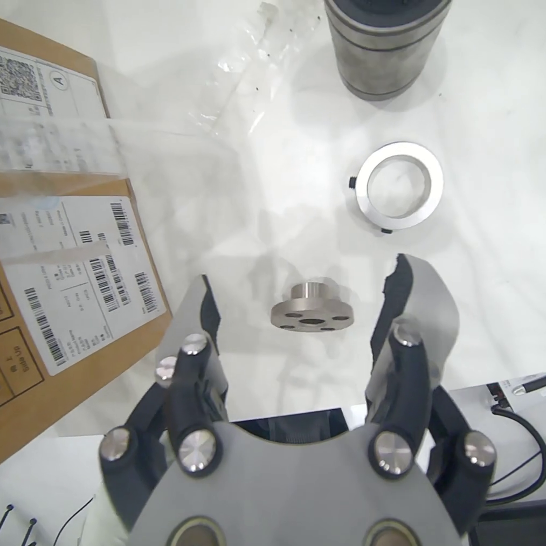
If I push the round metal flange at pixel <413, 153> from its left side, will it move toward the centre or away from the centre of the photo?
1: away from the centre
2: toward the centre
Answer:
1: away from the centre
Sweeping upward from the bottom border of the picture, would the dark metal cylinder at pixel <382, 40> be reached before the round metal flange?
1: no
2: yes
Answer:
1: no
